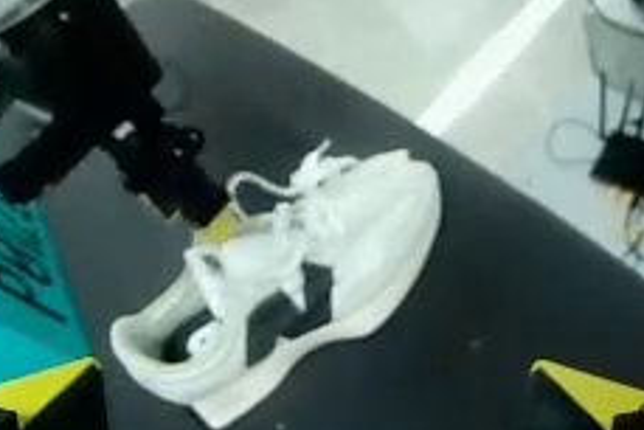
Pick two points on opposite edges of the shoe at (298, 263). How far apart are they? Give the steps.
Real size ≈ 25.6 cm
Endpoints: (184, 402), (390, 153)
Size in pixels = √((390 − 184)² + (402 − 153)²) = 323 px
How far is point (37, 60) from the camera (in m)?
0.278
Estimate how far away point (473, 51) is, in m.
1.643
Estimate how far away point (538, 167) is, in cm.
122.3
